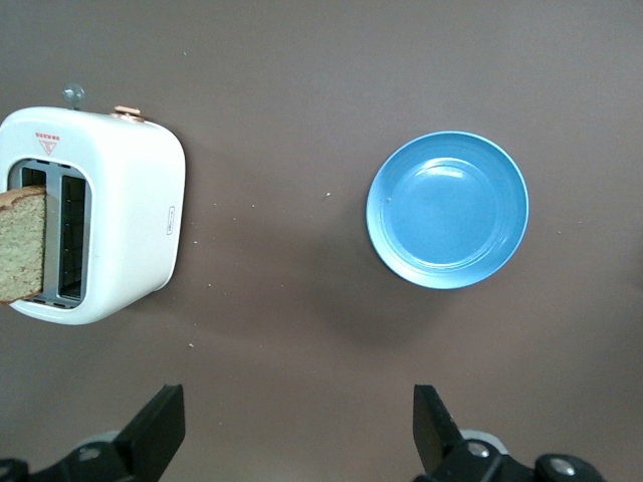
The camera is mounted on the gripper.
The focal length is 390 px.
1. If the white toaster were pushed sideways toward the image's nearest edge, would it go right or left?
left
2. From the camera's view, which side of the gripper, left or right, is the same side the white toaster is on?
left
